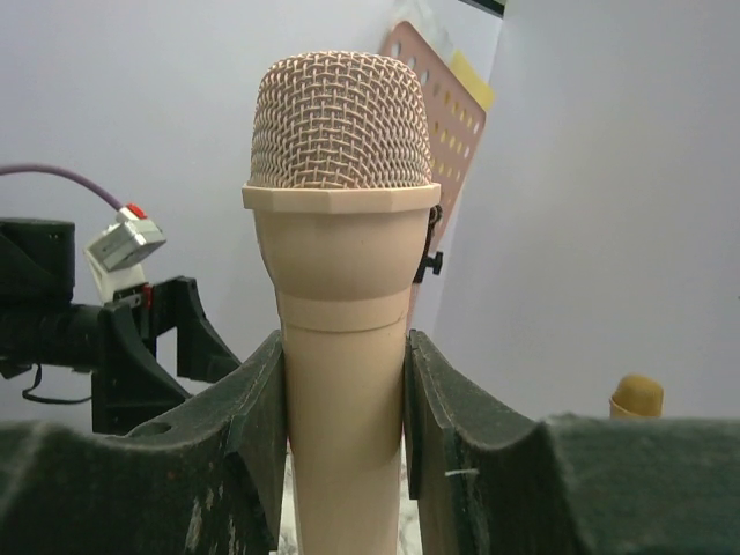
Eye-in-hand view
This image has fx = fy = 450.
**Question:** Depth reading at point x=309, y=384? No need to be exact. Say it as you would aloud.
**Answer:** One hundred seventeen millimetres

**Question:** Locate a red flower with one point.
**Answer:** Not in view

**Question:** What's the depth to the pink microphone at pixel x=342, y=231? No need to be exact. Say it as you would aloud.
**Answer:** One hundred millimetres

